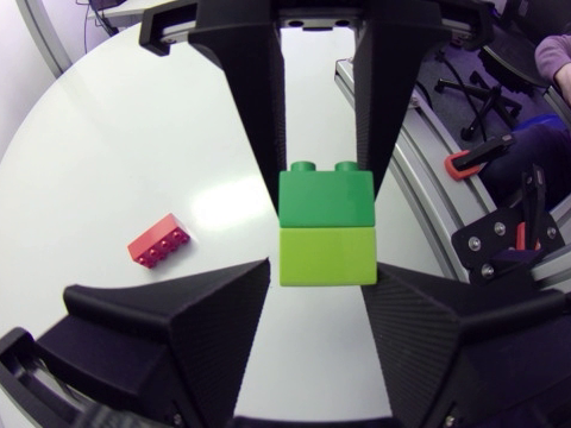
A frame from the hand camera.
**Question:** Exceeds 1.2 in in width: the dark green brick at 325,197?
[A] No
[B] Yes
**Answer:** A

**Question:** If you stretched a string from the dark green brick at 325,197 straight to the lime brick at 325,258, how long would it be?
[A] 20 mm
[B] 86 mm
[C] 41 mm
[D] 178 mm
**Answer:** A

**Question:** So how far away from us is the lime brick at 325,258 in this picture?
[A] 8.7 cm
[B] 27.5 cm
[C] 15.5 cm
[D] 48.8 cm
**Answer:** A

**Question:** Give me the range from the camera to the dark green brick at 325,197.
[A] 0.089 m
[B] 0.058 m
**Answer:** A

